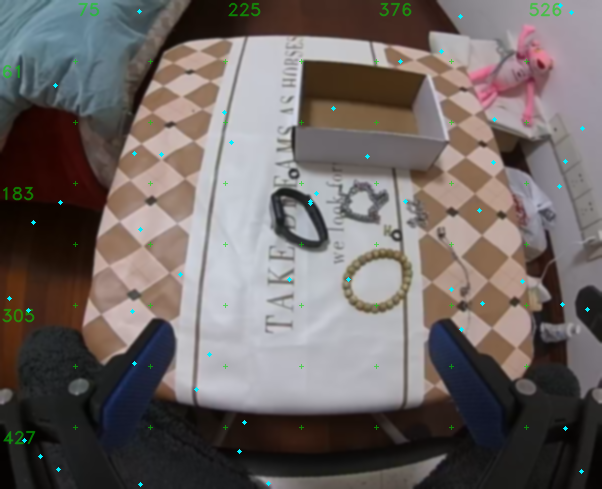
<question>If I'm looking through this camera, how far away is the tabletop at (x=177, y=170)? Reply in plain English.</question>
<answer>Looks like 36.9 cm.</answer>
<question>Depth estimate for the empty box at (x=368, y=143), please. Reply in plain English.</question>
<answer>Roughly 33.1 cm.</answer>
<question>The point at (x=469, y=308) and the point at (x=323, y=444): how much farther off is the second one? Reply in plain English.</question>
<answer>Roughly 32.3 cm.</answer>
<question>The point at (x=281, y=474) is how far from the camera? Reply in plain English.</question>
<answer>28.5 cm from the camera.</answer>
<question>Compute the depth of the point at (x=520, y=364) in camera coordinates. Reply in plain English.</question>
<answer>Maybe 30.2 cm.</answer>
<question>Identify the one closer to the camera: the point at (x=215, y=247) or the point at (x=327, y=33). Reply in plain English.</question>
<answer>The point at (x=215, y=247) is in front.</answer>
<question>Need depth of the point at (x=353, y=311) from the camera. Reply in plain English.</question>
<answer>It's about 32.4 cm away.</answer>
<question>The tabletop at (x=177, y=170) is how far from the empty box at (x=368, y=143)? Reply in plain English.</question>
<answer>Straight line: 24.1 cm.</answer>
